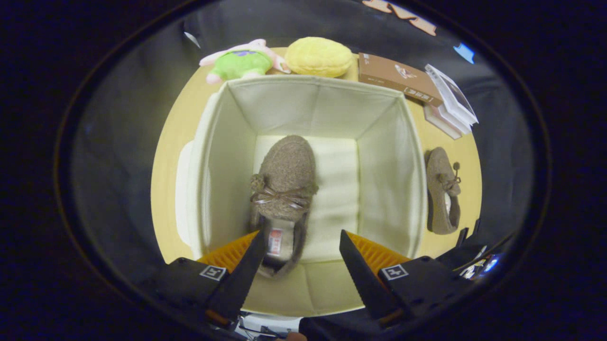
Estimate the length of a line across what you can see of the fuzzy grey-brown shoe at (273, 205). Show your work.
True size ~ 7.5 cm
Endpoints: (251, 205), (309, 207)
Size in the image = sqrt((309 - 251)**2 + (207 - 205)**2) = 58 px
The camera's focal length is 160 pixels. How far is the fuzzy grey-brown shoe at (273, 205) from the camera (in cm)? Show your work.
Distance from the camera = focal length * true size / size in the image = 160 * 7.5 / 58 = 20.7 cm
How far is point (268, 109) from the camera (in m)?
0.18
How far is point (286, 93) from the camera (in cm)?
14.6
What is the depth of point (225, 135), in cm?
14.4
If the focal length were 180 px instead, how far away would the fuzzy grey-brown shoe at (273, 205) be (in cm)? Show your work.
Distance from the camera = focal length * true size / size in the image = 180 * 7.5 / 58 = 23.3 cm
